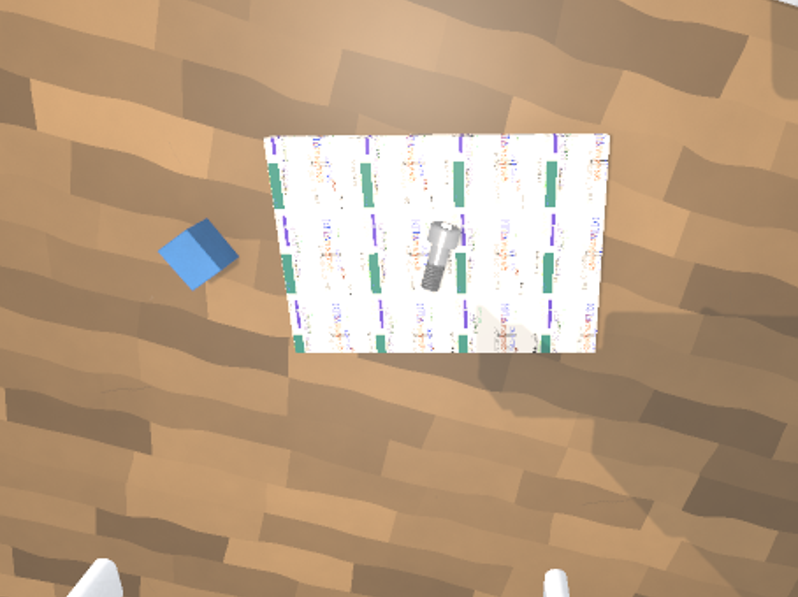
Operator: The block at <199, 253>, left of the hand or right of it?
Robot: Left, that's it.
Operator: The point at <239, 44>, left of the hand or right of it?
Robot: Left, that's it.
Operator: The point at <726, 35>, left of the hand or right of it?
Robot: Right, that's it.
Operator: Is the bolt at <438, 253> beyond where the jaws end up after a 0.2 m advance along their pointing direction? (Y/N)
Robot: Y
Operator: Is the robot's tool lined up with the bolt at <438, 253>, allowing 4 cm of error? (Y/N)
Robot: Y
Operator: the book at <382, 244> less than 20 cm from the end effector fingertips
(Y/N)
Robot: N
